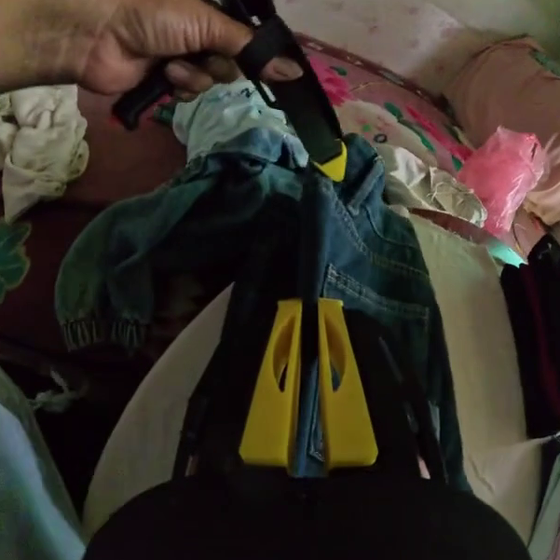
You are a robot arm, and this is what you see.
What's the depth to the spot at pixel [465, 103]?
Roughly 151.6 centimeters from the viewpoint.
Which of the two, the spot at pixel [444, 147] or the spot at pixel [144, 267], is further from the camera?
The spot at pixel [444, 147] is more distant.
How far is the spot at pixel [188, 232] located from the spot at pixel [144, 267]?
Approximately 7.7 centimeters.
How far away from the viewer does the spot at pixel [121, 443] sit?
Roughly 20.2 centimeters from the viewpoint.
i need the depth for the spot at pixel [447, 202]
67.3 centimeters from the camera.
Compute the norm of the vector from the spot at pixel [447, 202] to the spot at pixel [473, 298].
It's about 38.2 centimeters.
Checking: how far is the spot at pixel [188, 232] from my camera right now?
It's 35.4 centimeters away.
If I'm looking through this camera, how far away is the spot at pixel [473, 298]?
Estimated at 43.4 centimeters.
